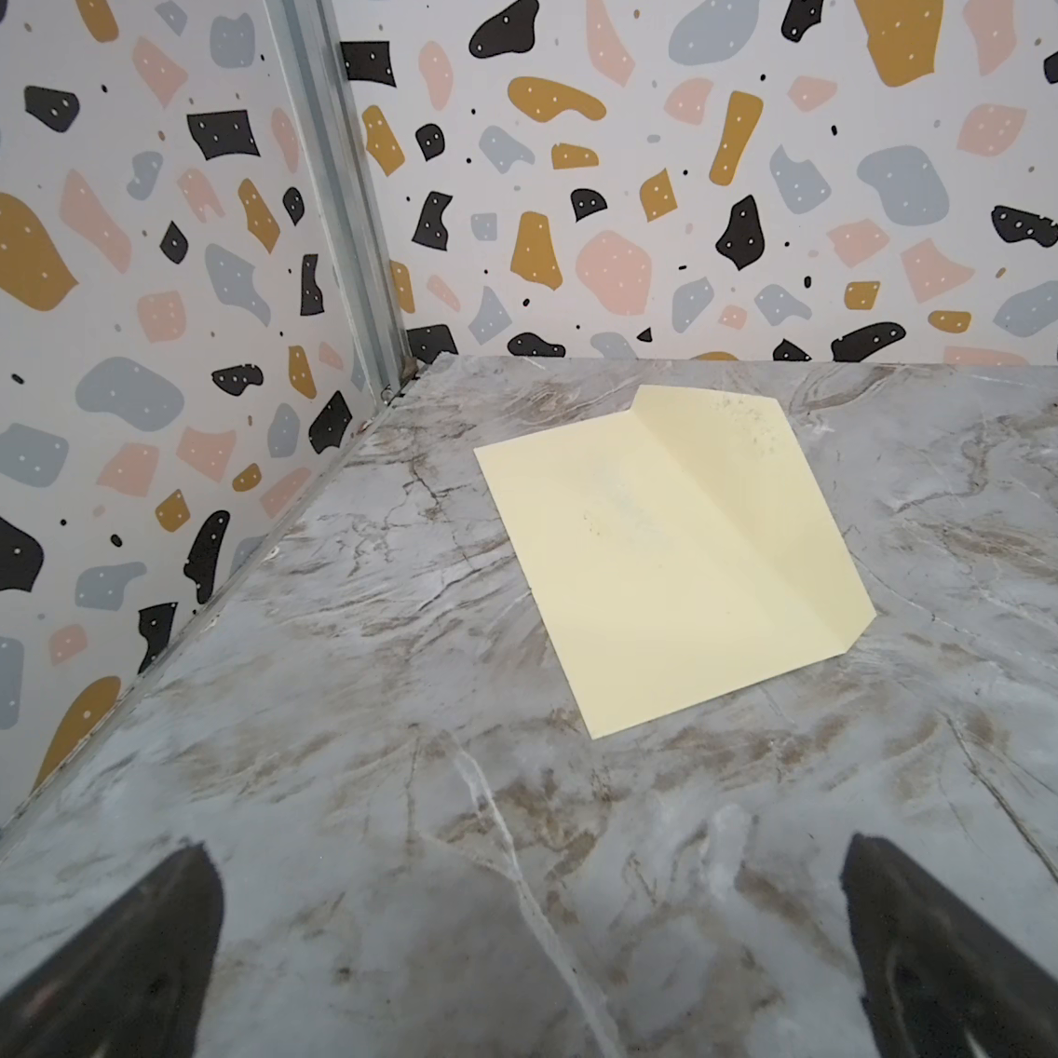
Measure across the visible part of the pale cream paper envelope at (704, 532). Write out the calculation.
Physical size ≈ 13.9 cm
Edges: (537, 600), (818, 486)
Size in pixels = sqrt((818 - 537)^2 + (600 - 486)^2) = 303 px
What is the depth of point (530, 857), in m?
0.206
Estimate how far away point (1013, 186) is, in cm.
38.6
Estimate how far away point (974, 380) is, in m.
0.407
